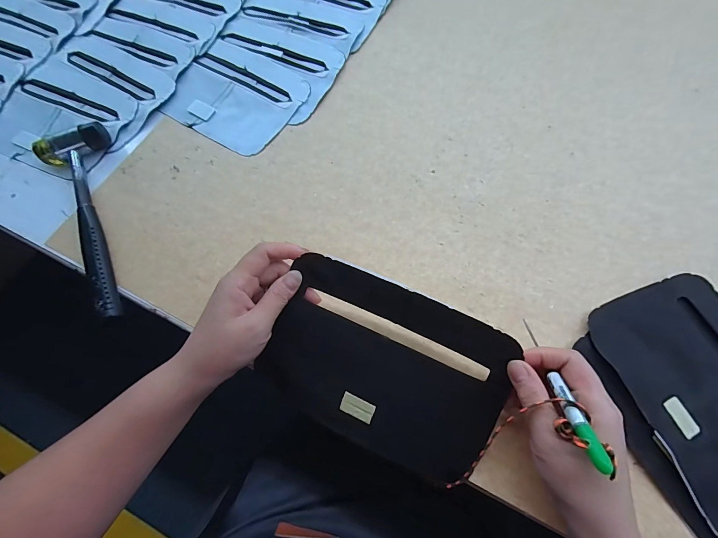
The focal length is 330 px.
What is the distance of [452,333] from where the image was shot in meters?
0.312

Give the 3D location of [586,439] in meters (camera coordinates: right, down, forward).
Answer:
(0.135, 0.102, 0.198)

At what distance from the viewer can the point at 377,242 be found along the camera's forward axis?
1.106 ft

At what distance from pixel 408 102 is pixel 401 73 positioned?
0.156ft

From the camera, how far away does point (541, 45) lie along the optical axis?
0.414 metres

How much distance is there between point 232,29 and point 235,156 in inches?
8.57

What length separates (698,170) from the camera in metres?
0.341

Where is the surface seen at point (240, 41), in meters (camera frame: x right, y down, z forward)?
(-0.158, -0.305, 0.446)

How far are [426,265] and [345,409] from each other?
0.490 feet

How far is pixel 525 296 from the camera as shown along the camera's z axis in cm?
30.8

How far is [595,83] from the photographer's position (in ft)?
1.277

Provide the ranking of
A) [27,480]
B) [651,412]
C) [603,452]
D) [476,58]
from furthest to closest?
1. [476,58]
2. [651,412]
3. [27,480]
4. [603,452]

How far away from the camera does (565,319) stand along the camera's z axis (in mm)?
299

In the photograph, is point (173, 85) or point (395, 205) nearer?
point (395, 205)

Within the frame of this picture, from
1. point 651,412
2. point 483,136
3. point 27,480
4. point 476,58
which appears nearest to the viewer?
point 27,480

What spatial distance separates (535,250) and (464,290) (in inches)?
3.29

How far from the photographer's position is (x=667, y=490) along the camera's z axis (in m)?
0.247

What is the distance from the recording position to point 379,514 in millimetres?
398

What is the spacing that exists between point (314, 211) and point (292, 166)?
66 mm

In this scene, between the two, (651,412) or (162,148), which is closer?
(651,412)

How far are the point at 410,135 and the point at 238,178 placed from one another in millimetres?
200

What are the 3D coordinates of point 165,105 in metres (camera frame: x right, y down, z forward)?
(-0.240, -0.202, 0.412)

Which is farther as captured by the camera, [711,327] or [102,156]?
[102,156]
